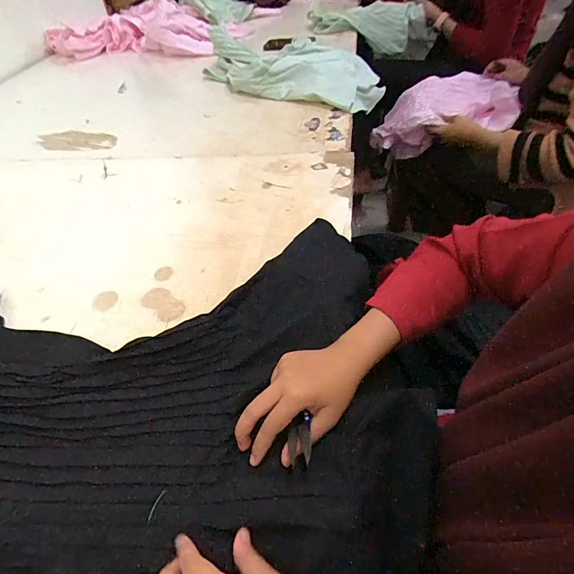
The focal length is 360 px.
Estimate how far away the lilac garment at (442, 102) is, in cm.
101.1
